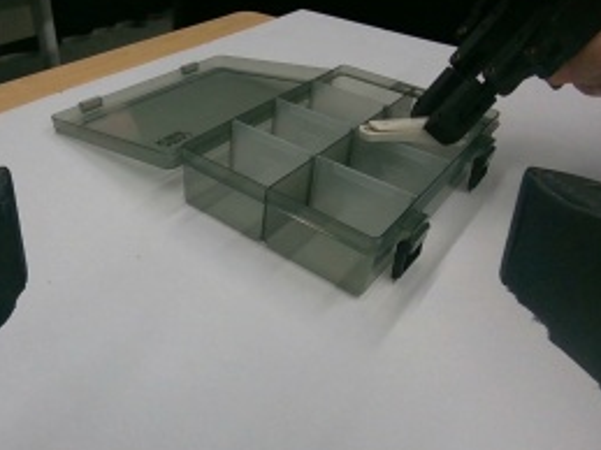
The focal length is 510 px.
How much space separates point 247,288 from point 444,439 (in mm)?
112

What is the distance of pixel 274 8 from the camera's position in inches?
50.43

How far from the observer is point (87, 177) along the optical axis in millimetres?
326

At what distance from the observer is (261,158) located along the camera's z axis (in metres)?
0.322

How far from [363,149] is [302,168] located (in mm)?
60

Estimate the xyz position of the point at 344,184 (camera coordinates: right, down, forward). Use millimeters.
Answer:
(24, -24, 298)

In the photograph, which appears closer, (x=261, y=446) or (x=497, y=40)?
(x=261, y=446)

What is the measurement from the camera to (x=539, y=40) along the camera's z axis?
0.290 m

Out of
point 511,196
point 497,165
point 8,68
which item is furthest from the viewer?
point 8,68

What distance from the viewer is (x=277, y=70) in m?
0.515

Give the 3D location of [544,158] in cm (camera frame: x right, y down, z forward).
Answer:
(18.9, -5.3, 42.5)

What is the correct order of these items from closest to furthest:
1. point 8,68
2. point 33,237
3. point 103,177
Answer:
1. point 33,237
2. point 103,177
3. point 8,68

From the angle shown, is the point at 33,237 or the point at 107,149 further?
the point at 107,149

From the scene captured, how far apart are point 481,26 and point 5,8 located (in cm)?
170.7

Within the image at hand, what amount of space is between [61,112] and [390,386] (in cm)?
30.9

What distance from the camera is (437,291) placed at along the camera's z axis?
285mm

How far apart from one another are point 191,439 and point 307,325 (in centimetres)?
8.0

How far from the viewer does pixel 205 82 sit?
46.6cm

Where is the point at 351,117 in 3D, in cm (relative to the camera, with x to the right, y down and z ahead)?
(3.7, -8.2, 38.7)

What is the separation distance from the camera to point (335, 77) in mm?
420

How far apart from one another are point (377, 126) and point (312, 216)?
3.93 inches

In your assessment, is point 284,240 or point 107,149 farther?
point 107,149

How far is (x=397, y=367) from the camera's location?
0.240 m
